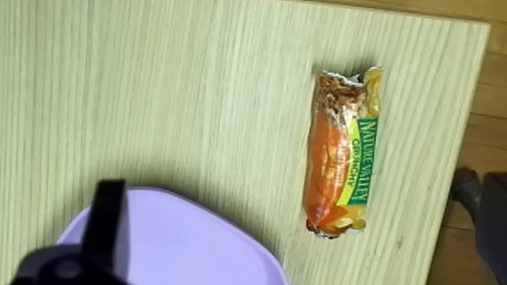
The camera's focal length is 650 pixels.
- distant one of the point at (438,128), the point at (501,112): The point at (501,112)
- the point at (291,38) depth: 46.3 cm
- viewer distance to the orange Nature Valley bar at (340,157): 46.6 cm
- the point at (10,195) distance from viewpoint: 47.6 cm
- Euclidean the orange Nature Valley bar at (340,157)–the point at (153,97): 14.0 cm
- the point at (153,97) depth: 46.4 cm
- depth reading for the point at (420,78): 48.3 cm
